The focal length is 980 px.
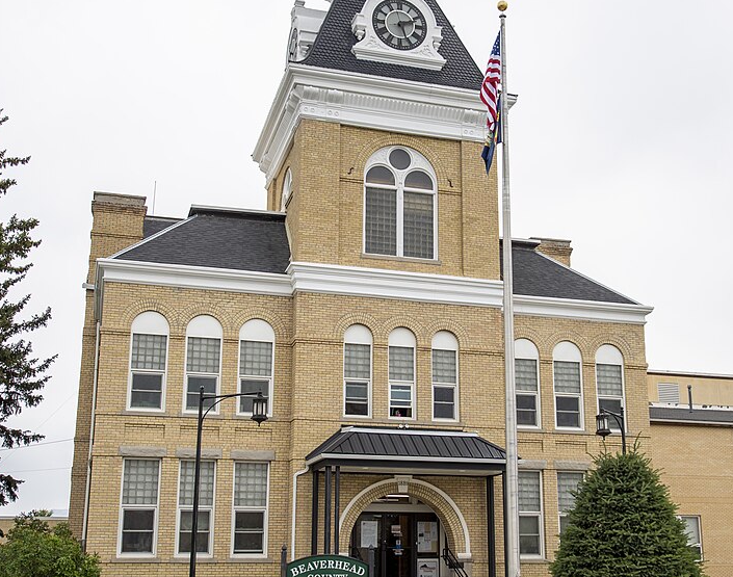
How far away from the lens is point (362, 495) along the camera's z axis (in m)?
27.1

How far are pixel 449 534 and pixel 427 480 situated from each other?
1.64 meters

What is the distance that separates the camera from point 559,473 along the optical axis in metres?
29.9

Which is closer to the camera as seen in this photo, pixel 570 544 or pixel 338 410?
pixel 570 544

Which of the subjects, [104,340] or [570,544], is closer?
[570,544]

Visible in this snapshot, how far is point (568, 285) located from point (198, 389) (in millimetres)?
12426

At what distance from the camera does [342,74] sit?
29685mm

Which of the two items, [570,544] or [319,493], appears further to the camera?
[319,493]

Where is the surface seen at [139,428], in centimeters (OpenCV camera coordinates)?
(-616, 381, 2684)

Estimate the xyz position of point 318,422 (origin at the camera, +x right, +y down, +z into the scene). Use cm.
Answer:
(-134, 375, 2764)

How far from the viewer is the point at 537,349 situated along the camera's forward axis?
3062 centimetres

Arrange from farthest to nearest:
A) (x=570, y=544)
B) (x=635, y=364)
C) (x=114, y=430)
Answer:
(x=635, y=364), (x=114, y=430), (x=570, y=544)

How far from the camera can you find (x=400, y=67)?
1220 inches

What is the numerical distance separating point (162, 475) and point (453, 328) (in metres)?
9.47

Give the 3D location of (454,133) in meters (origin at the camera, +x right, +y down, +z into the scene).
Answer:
(2.79, -4.90, 31.00)

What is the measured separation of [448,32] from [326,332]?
37.2 ft

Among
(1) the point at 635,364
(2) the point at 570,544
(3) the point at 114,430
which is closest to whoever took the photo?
(2) the point at 570,544

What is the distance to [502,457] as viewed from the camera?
85.9 feet

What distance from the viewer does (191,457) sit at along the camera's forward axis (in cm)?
2701

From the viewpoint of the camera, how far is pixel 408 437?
88.7 feet

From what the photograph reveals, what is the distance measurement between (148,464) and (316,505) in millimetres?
4741

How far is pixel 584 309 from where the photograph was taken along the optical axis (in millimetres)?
31236

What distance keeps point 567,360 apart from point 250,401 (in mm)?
10067
